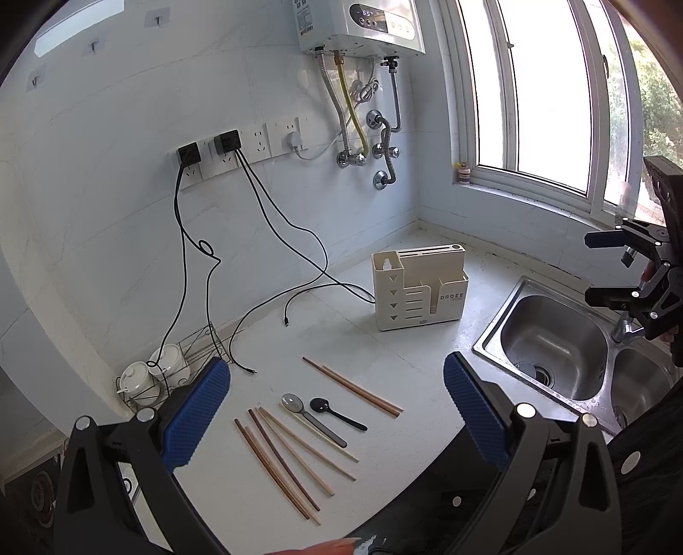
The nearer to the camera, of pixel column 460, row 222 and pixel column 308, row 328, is pixel column 308, row 328.
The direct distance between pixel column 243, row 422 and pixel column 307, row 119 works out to 0.709 metres.
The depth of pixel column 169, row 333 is 0.560 metres.
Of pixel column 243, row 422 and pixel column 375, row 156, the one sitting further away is pixel column 375, row 156.
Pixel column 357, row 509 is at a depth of 0.295 metres.
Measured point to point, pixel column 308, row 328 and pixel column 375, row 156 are 0.561 metres apart.
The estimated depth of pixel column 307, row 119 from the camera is 0.561 metres.
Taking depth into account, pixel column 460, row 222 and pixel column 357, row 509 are 0.930 metres apart.
